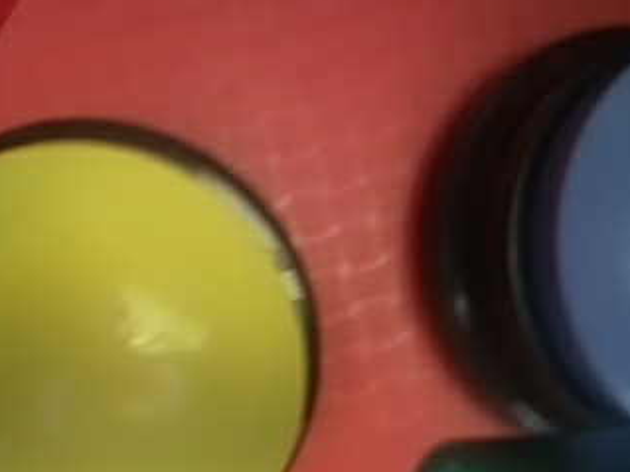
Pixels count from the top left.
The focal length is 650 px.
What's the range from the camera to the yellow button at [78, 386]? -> 9.2 centimetres from the camera.
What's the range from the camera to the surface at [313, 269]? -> 13.7 centimetres from the camera.
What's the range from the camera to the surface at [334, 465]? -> 13.8 centimetres from the camera.
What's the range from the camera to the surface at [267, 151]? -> 13.5 centimetres from the camera.
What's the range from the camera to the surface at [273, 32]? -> 13.6 centimetres from the camera.
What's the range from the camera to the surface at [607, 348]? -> 11.3 centimetres from the camera.
